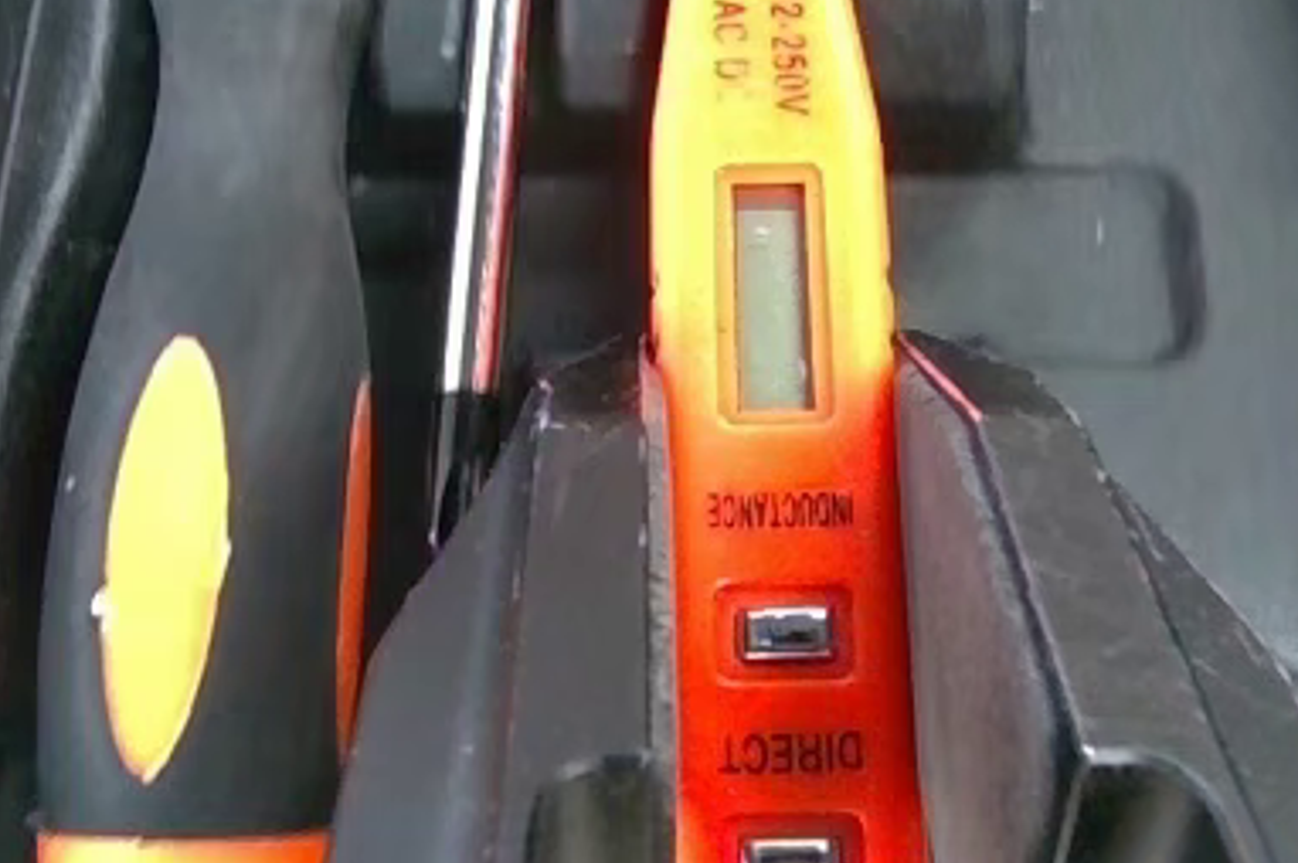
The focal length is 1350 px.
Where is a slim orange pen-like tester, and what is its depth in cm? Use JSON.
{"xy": [803, 847], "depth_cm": 8.8}
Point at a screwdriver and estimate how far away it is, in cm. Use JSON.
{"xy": [205, 569], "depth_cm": 9.8}
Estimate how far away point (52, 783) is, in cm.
9.7
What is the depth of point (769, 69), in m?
0.101
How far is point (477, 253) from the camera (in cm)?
11.2
